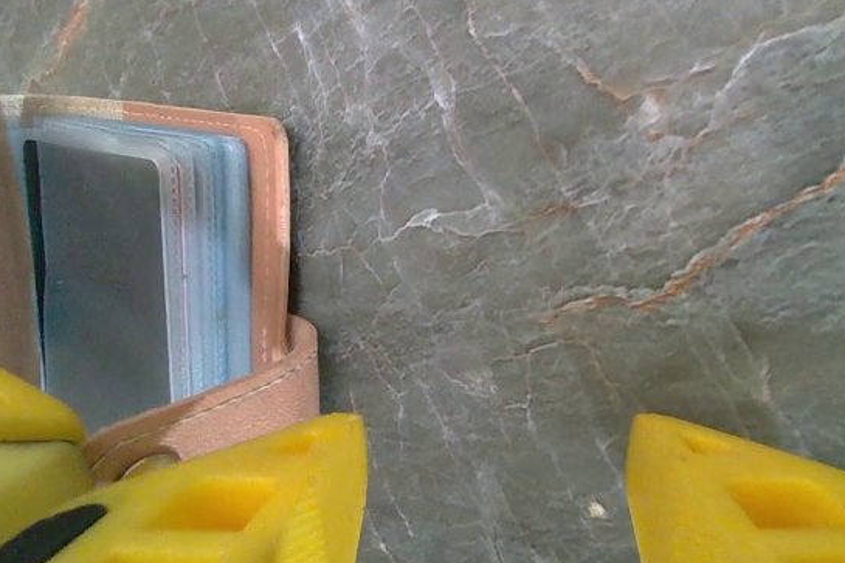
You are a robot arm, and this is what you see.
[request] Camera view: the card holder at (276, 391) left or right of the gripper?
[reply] left
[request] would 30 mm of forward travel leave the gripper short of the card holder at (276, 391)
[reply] no
